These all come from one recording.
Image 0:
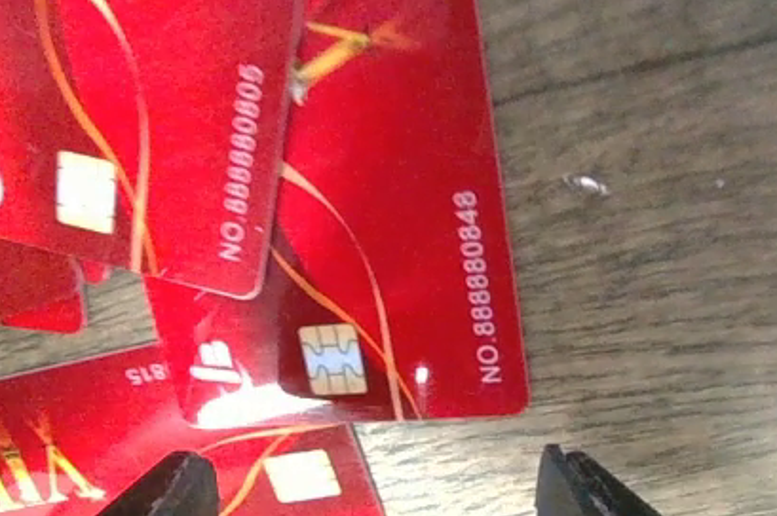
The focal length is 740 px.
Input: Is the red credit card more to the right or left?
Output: left
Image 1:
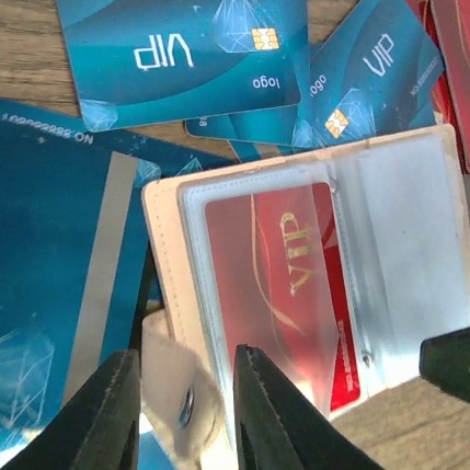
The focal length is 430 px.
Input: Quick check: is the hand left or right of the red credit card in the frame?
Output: left
